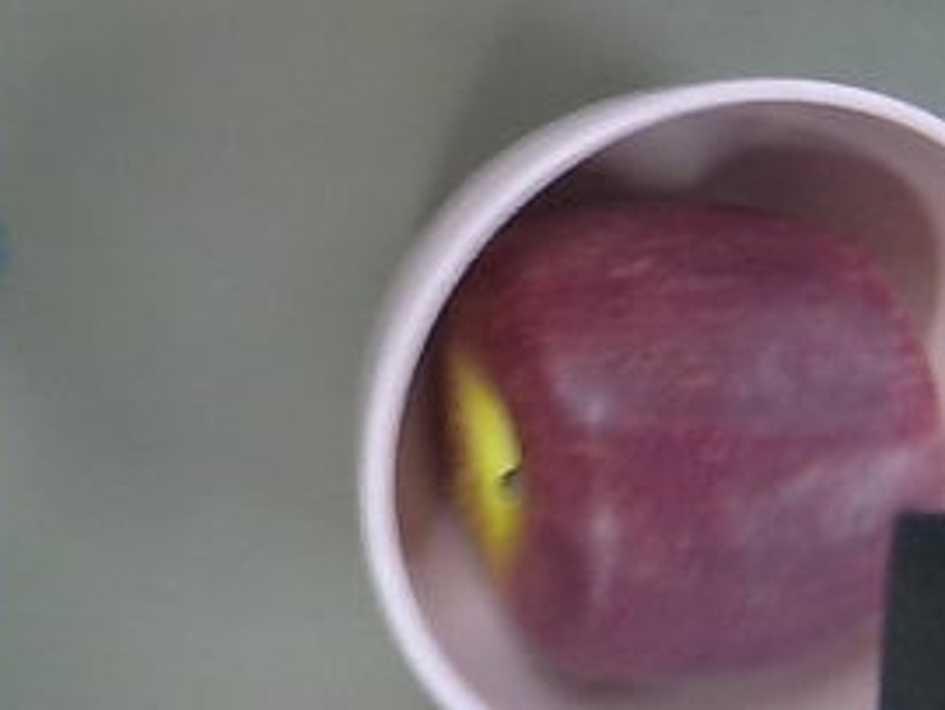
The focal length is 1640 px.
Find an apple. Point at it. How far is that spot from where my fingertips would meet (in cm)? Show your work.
Where the fingertips would meet: at (388, 569), depth ≈ 15.9 cm
Apple: at (687, 386), depth ≈ 23.7 cm
Forward = object depth - fingertip depth = 23.7 - 15.9 = 7.8 cm
Right of the fingertips ≈ 4.9 cm
Down from the fingertips ≈ -0.8 cm
Straight-line distance = sqrt(forward^2 + right^2 + down^2) = sqrt(7.8^2 + 4.9^2 + (-0.8)^2) = 9.2 cm
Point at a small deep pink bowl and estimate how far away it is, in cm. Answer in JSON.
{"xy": [845, 159], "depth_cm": 27.3}
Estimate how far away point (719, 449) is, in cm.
23.7
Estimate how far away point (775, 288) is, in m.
0.24
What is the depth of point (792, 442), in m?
0.24
